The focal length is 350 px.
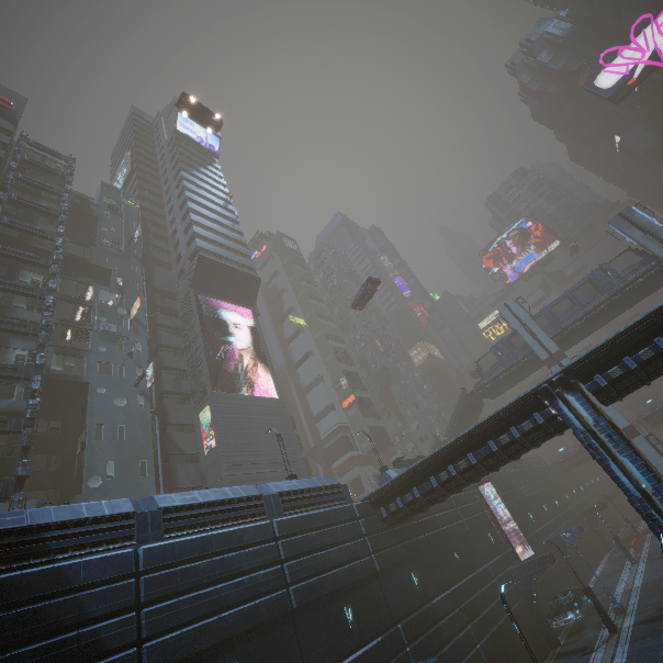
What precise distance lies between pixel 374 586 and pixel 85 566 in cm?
1372

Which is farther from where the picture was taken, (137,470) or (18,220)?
(18,220)

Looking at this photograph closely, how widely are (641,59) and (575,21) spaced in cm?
3555

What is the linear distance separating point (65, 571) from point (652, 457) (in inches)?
1630

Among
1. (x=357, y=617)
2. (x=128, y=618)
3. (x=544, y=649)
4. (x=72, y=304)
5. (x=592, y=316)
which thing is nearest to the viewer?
(x=128, y=618)

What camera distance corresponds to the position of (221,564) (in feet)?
46.8

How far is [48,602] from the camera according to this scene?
10599 millimetres

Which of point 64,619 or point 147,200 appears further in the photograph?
point 147,200

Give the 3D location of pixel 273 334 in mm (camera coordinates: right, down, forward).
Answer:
(-12464, 578, 76880)

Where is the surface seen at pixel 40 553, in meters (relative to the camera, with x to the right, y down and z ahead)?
(-9.41, 7.18, 11.65)

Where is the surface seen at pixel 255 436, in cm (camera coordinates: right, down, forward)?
(-735, 1016, 3434)

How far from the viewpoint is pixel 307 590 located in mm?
15890

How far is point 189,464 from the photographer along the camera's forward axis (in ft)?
103

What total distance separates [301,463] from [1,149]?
4293cm

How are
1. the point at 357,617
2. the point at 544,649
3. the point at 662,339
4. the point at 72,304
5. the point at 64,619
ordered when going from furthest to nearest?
the point at 72,304
the point at 544,649
the point at 357,617
the point at 662,339
the point at 64,619

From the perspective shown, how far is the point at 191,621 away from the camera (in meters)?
12.5

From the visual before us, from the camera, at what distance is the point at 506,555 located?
28635 millimetres

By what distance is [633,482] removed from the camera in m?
15.9

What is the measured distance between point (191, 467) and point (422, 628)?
71.2 feet

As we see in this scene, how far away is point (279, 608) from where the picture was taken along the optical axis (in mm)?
14593

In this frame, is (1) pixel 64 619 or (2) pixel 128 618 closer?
(1) pixel 64 619

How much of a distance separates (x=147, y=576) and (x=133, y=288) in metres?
33.3

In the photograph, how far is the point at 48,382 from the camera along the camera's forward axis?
89.7 feet
